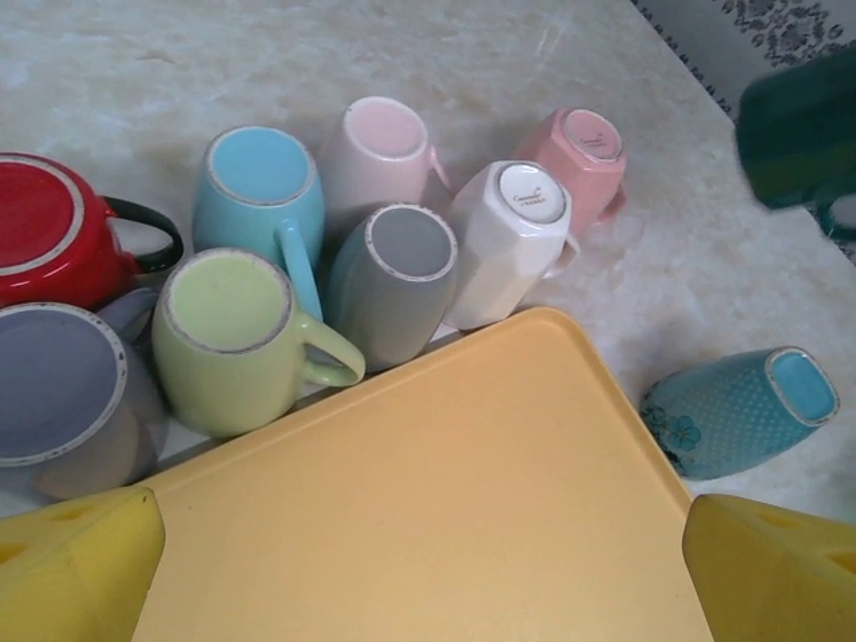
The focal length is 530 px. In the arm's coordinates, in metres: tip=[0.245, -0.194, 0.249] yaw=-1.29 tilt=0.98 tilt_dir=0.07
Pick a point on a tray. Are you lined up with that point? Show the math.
Tray: pixel (442, 455)
Going straight down, the gripper lands at: (294, 578)
Gap right in the picture ≈ 0.085 m
Gap up in the picture ≈ 0.074 m
Picture right, in the arm's axes = (cos(yaw), sin(yaw)) = (cos(-1.29), sin(-1.29)) = (0.277, -0.961)
Picture up, in the arm's axes = (-sin(yaw), cos(yaw)) = (0.961, 0.277)
Move = gap right × picture right + gap up × picture up = 0.085 × (0.277, -0.961) + 0.074 × (0.961, 0.277) = (0.095, -0.061) m
New position = tip + move = (0.245, -0.194) + (0.095, -0.061) = (0.340, -0.255) m
Length of the move = √(0.095² + (-0.061)²) = 0.113 m
Lined up (within 0.02 m)? 0.113 ≥ 0.02, so no
